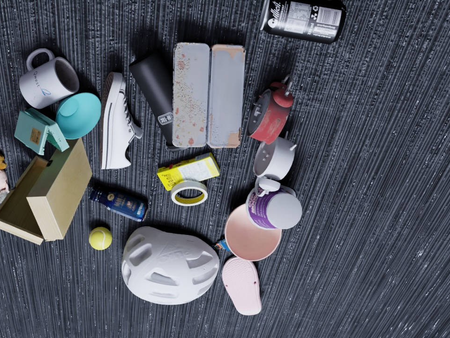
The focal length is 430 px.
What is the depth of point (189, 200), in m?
1.103
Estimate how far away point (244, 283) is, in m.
1.265
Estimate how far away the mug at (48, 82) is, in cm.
95.3
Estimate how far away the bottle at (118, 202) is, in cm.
115.3
